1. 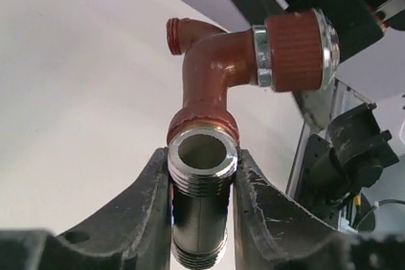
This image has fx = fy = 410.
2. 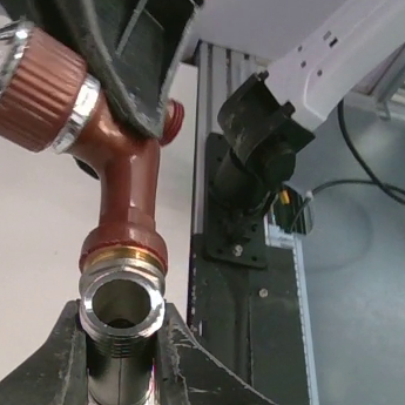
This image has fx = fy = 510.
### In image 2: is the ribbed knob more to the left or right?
left

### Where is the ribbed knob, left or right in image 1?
right

